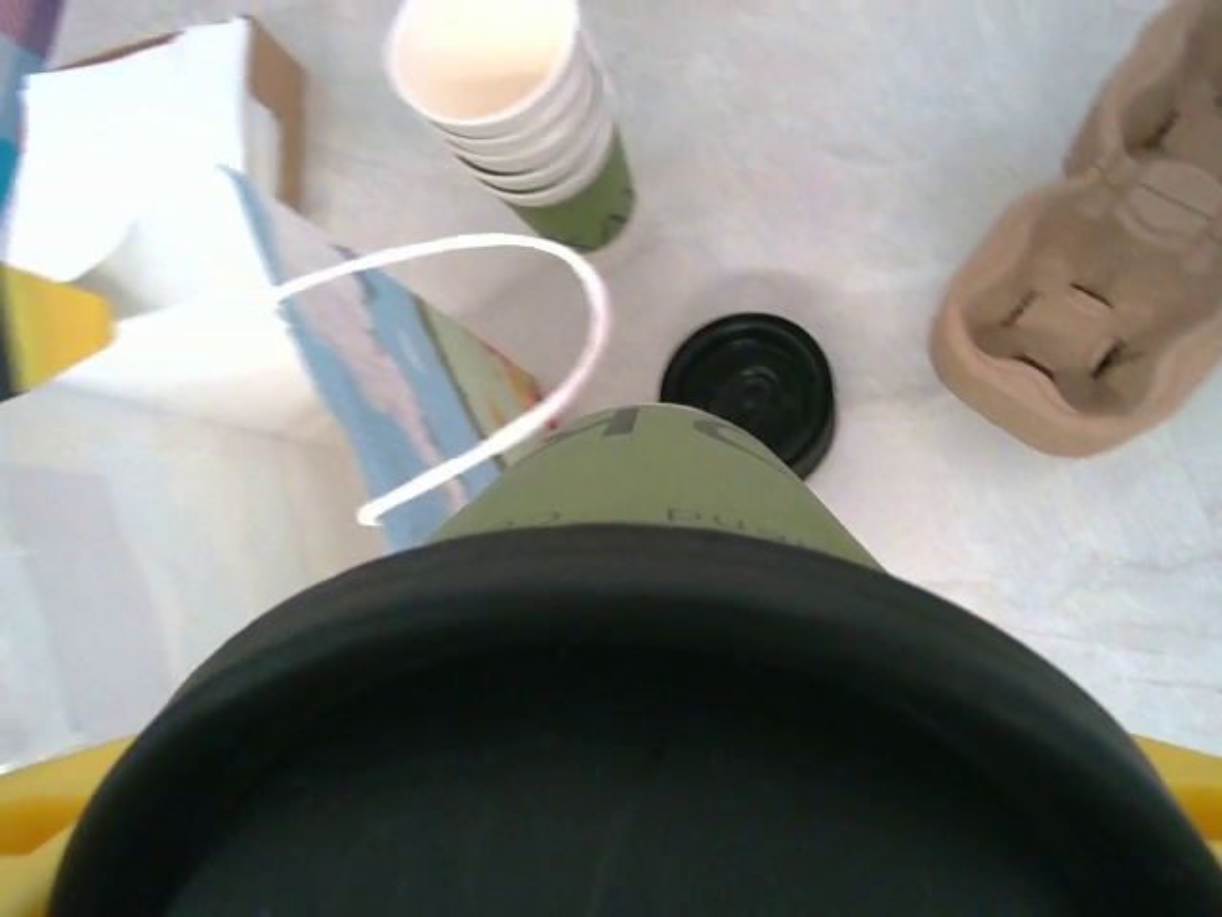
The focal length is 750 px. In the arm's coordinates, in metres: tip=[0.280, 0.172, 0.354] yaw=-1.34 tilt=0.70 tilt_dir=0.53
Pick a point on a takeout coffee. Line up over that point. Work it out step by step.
Takeout coffee: at (632, 726)
Going straight down, the gripper lands at: (614, 744)
Error right in the picture ≈ 0.011 m
Error up in the picture ≈ 0.009 m
Picture right, in the arm's axes = (cos(yaw), sin(yaw)) = (cos(-1.34), sin(-1.34)) = (0.229, -0.973)
Picture up, in the arm's axes = (-sin(yaw), cos(yaw)) = (0.973, 0.229)
Move = error right × picture right + error up × picture up = 0.011 × (0.229, -0.973) + 0.009 × (0.973, 0.229) = (0.011, -0.009) m
Goal = tip + move = (0.280, 0.172) + (0.011, -0.009) = (0.291, 0.163) m
Distance to move = √(0.011² + (-0.009)²) = 0.014 m
Lined up before the move (within 0.02 m)? 0.014 < 0.02, so yes
